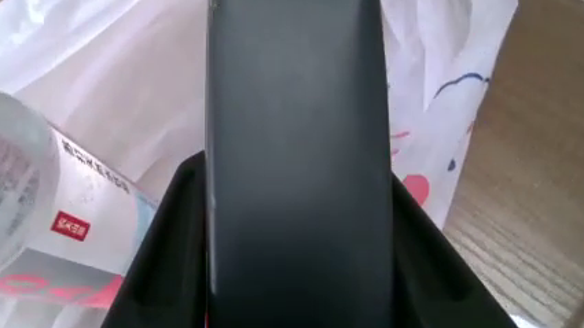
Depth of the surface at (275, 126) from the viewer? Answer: 8.7cm
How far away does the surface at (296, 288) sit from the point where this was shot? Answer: 8.4cm
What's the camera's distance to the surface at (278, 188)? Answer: 8.5cm
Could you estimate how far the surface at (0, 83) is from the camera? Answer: 19.5cm
